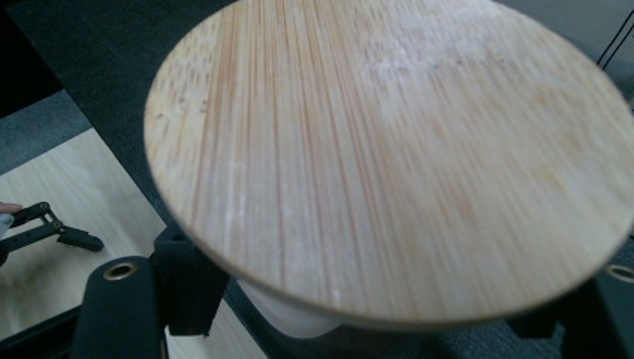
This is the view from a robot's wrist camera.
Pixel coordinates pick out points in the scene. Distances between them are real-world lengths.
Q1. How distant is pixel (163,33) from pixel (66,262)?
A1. 29.9 cm

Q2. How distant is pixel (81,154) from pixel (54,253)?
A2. 14.3 cm

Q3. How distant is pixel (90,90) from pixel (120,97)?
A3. 2.0 cm

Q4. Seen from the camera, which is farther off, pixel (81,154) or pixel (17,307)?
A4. pixel (81,154)

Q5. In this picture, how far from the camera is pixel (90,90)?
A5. 18.0 cm

